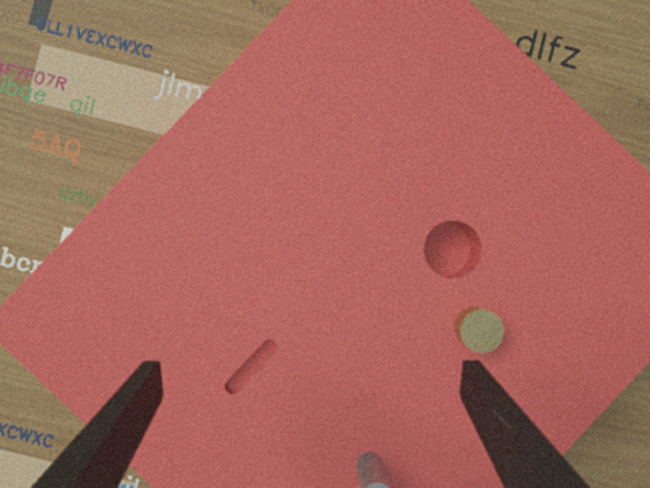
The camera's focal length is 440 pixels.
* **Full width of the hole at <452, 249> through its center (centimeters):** 2cm
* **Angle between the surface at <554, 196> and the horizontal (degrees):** 0 deg
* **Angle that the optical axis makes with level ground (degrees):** 89 deg
